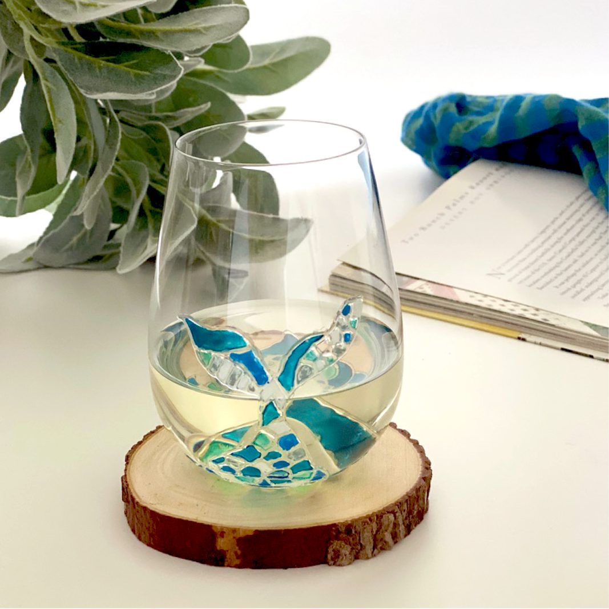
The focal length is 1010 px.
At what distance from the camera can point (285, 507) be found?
52 cm

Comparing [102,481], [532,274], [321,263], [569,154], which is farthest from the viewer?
[569,154]

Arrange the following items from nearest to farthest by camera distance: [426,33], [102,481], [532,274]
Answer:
[102,481] → [532,274] → [426,33]

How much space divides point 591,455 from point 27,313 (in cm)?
47

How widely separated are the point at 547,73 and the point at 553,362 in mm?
781

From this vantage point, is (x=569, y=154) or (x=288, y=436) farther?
(x=569, y=154)

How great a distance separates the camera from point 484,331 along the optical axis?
2.66ft

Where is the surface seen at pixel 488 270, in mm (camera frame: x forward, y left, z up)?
(880, -161, 29)

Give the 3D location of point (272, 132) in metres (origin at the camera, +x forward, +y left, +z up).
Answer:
(0.56, 0.02, 0.10)

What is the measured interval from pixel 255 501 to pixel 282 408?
62 millimetres

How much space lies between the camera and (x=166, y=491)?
539 millimetres

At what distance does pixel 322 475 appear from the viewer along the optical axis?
519 millimetres

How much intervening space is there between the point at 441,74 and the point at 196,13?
31.4 inches

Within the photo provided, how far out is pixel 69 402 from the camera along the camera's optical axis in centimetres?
69

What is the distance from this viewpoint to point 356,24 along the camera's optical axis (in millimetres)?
1497

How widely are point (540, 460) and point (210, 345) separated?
238mm

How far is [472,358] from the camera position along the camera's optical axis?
0.77 meters

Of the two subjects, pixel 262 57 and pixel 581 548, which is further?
pixel 262 57

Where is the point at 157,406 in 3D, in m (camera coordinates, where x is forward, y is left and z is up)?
(0.53, 0.08, -0.05)

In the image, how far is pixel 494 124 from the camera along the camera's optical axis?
1069 mm

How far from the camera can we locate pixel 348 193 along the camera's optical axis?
0.50 meters

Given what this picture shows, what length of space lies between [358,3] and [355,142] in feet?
3.41

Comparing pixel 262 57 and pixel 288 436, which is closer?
pixel 288 436
